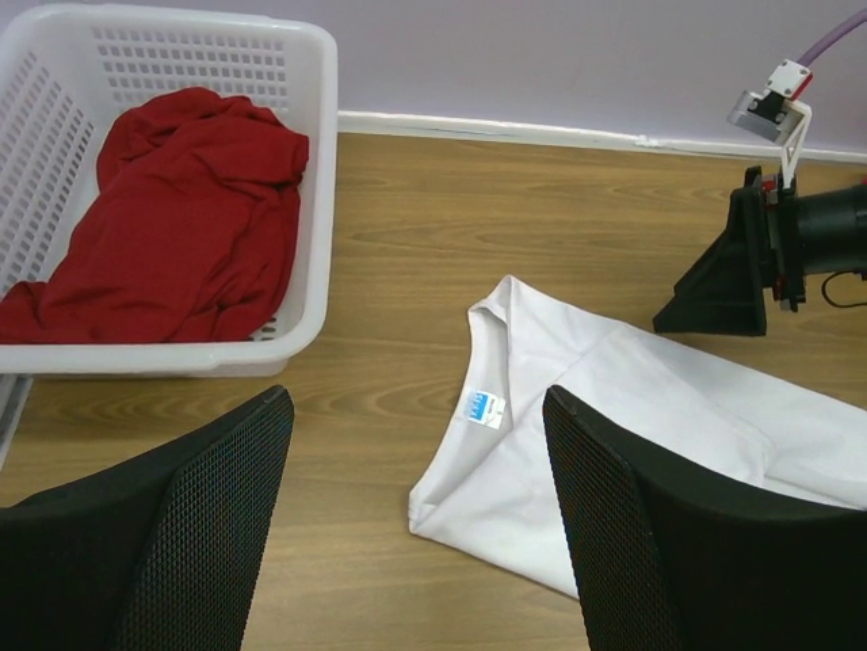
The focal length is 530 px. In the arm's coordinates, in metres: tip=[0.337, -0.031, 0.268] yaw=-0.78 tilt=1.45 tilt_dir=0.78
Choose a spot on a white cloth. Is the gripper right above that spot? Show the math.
White cloth: at (775, 434)
Where the gripper would land: (383, 559)
Gap right in the picture ≈ 0.318 m
Gap up in the picture ≈ 0.101 m
Picture right, in the arm's axes = (cos(yaw), sin(yaw)) = (cos(-0.78), sin(-0.78)) = (0.711, -0.703)
Picture up, in the arm's axes = (-sin(yaw), cos(yaw)) = (0.703, 0.711)
Move = gap right · picture right + gap up · picture up = 0.318 · (0.711, -0.703) + 0.101 · (0.703, 0.711) = (0.297, -0.152) m
Target = tip + move = (0.337, -0.031) + (0.297, -0.152) = (0.634, -0.183) m
Length of the move = √(0.297² + (-0.152)²) = 0.334 m
Lined up (within 0.02 m)? 0.334 ≥ 0.02, so no
